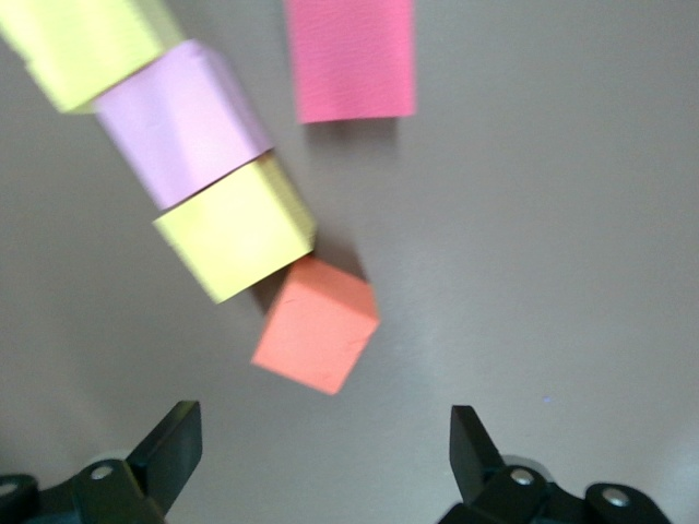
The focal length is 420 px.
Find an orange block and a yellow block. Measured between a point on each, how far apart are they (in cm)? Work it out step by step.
Orange block: at (323, 316), depth: about 26.1 cm
Yellow block: at (244, 228), depth: about 23.8 cm
Difference in the image plane: about 6.7 cm
Depth difference = 26.1 - 23.8 = 2.3 cm
Straight-line distance = sqrt(difference in the image plane^2 + depth difference^2) = sqrt(6.7^2 + 2.3^2) = 7.1 cm
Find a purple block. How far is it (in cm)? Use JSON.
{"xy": [180, 119], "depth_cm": 21.6}
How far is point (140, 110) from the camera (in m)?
0.213
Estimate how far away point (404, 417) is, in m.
0.364
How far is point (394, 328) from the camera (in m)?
0.333
